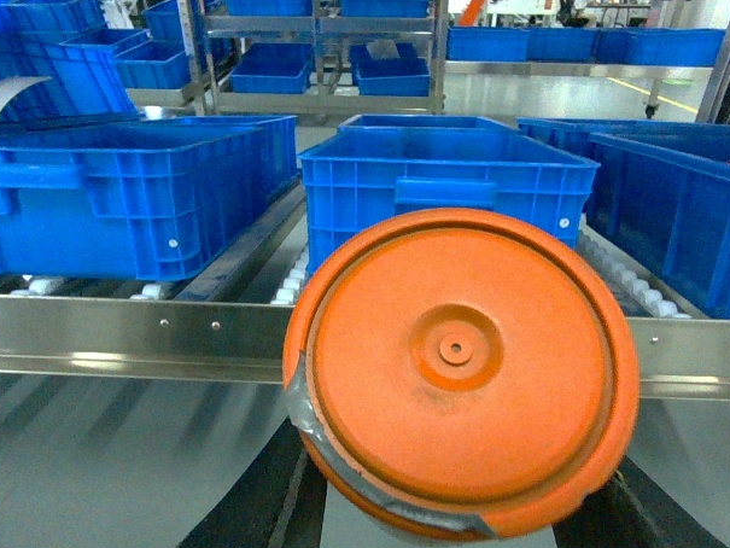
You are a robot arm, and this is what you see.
| the point at [660, 315] z distance from camera | 22.3 inches. |
| lens-to-point at [407, 275] distance | 2.7 inches. |
| deeper object, the point at [145, 232] vs the orange cap at [460, 372] | The point at [145, 232]. |
| further back: the point at [584, 326] or the point at [31, 124] | The point at [31, 124]. |
